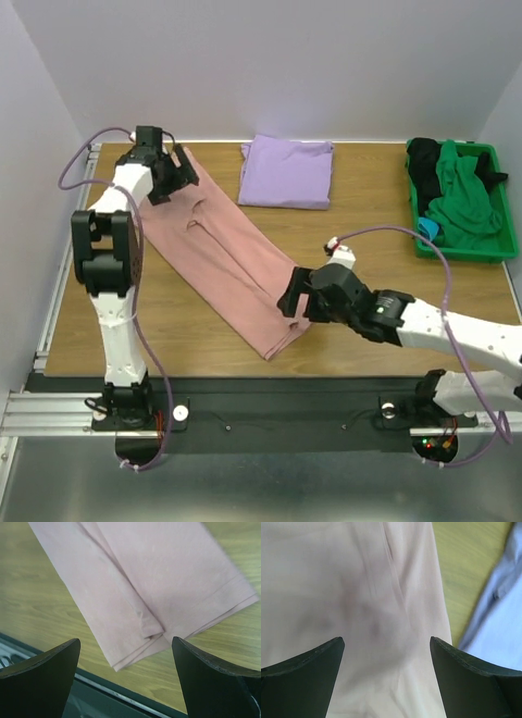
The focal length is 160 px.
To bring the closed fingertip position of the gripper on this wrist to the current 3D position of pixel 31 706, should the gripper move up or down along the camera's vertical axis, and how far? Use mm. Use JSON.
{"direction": "down", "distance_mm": 22}

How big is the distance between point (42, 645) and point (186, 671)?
0.375m

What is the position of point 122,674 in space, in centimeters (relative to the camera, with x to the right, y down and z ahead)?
(-1.5, 9.3, 28.1)

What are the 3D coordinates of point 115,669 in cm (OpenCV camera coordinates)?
(-2.7, 8.5, 28.3)

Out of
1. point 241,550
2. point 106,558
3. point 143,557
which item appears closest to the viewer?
point 241,550

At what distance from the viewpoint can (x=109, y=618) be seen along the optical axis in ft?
0.908

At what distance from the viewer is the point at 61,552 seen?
310 mm

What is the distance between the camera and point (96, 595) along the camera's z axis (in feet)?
0.929

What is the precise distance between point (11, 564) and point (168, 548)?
40.6 cm

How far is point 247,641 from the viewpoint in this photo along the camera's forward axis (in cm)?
18.5

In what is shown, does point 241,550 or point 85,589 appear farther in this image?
point 85,589

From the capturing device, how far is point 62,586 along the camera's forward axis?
32.3 cm

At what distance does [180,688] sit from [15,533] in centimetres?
48.0

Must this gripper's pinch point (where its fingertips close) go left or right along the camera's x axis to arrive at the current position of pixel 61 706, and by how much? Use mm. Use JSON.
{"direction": "left", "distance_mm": 43}

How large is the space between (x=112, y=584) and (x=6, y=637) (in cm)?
41.1

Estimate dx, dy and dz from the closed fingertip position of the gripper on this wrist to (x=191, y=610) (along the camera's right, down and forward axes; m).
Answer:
(0.084, -0.033, 0.061)

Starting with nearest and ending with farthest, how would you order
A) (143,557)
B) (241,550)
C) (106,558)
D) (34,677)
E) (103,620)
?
(34,677) → (241,550) → (143,557) → (106,558) → (103,620)

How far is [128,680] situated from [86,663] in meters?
0.098

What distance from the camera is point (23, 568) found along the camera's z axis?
0.381 m

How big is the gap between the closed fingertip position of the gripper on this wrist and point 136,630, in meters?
0.107

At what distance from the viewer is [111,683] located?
0.297 meters

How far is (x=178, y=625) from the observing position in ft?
0.724

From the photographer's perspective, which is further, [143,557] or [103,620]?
[103,620]

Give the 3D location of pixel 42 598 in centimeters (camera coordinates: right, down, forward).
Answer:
(-20.0, -5.2, 36.1)

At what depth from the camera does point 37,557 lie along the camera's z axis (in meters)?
0.349

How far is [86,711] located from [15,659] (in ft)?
0.893
